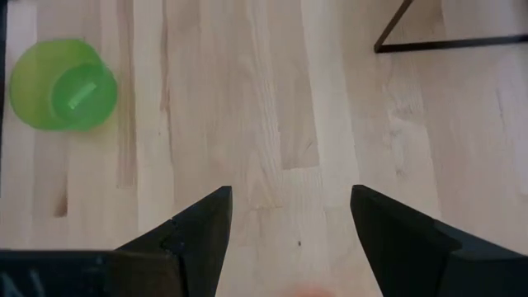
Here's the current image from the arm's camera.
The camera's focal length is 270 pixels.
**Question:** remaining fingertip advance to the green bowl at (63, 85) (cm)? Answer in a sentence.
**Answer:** That'd be 26.8 cm.

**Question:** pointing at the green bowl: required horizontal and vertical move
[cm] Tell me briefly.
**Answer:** About 28.4 cm left and 1.2 cm up.

